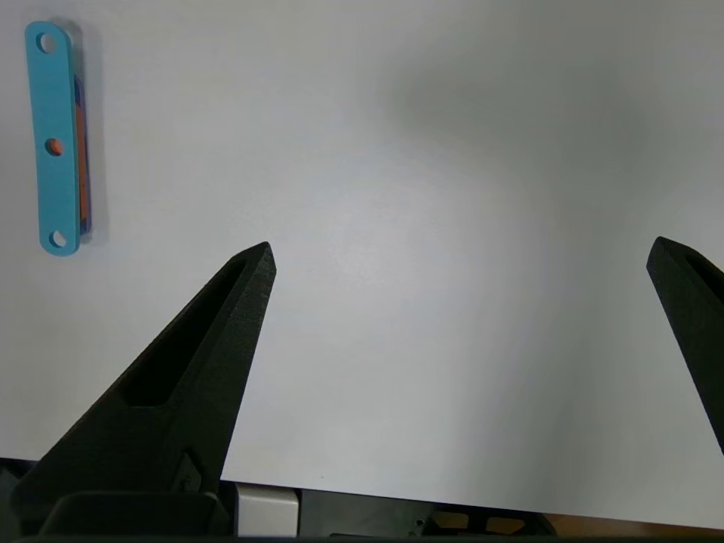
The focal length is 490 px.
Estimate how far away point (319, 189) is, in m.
0.273
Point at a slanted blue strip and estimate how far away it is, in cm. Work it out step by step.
Pixel: (50, 65)
Edges: (35, 139), (75, 136)
Apparent span = sqrt((75 - 35)**2 + (139 - 136)**2) = 40 px
Real span ~ 2.1 cm
Distance = focal length * real span / apparent span = 490 * 2.1 / 40 = 25.7 cm
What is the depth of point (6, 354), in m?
0.301
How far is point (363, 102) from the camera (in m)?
0.260
